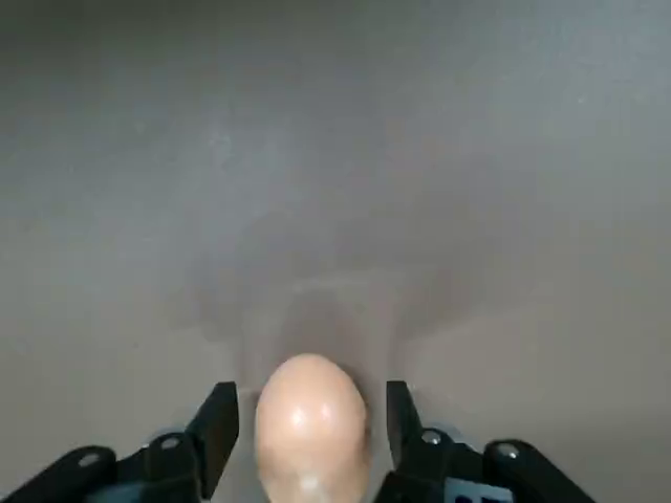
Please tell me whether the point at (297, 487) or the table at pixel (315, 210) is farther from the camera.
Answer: the table at pixel (315, 210)
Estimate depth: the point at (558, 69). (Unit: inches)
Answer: approx. 7.2 inches
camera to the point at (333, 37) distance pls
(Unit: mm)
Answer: approx. 184 millimeters
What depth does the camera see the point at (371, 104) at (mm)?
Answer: approx. 181 millimeters
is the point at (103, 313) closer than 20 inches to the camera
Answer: yes
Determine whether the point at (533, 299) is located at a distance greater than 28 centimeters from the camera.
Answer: no
